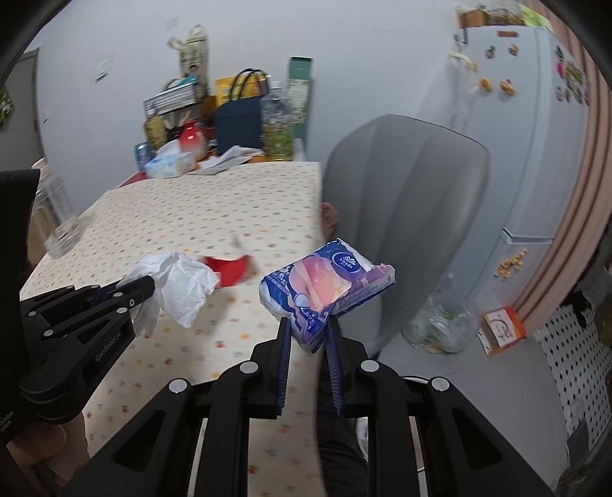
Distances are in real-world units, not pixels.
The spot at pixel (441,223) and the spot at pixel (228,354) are 406mm apart.
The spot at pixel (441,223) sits 384mm from the camera.
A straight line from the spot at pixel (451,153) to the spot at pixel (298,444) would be 550mm long.
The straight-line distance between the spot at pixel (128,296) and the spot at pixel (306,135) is 1018mm.
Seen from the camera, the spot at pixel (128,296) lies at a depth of 130mm.
